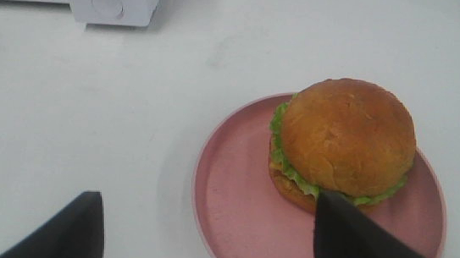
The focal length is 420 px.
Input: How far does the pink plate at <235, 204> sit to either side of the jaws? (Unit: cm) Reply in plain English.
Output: Probably 2.8 cm to the right.
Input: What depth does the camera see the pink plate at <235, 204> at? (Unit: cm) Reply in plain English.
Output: Approximately 38.0 cm.
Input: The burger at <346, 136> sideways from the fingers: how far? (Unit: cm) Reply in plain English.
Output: 9.9 cm to the right or so.
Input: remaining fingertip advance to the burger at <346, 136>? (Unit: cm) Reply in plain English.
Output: Around 17.0 cm to go.
